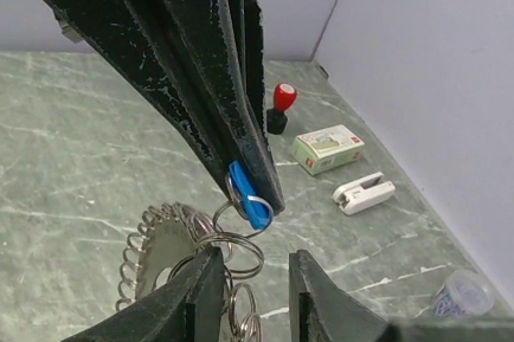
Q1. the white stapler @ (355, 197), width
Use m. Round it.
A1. 0.04m

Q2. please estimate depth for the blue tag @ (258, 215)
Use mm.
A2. 140mm

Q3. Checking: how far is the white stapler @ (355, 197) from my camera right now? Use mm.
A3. 663mm

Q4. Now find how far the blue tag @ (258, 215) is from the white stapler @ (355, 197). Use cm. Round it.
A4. 54cm

